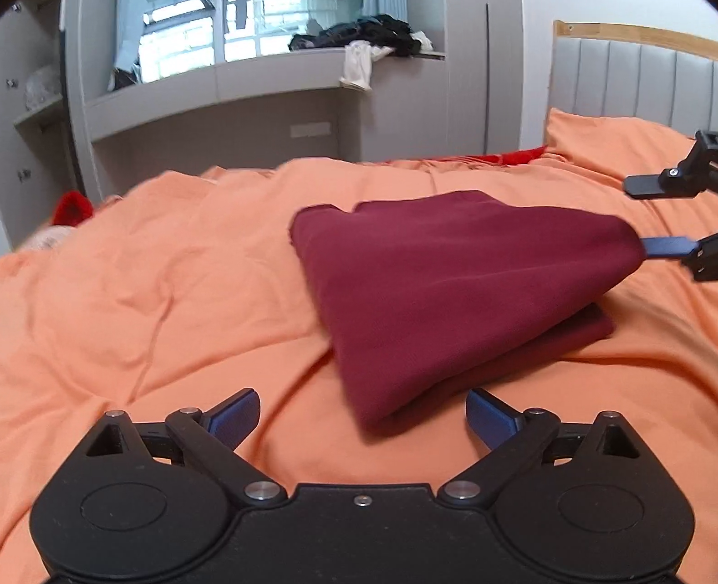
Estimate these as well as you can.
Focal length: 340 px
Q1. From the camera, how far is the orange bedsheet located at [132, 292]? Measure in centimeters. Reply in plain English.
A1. Depth: 31.8 cm.

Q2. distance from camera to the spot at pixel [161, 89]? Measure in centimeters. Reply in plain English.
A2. Estimated at 109.9 cm.

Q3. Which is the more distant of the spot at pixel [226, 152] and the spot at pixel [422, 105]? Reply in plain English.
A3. The spot at pixel [226, 152], by depth.

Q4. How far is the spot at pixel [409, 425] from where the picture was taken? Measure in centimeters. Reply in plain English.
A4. It's roughly 16.3 cm from the lens.

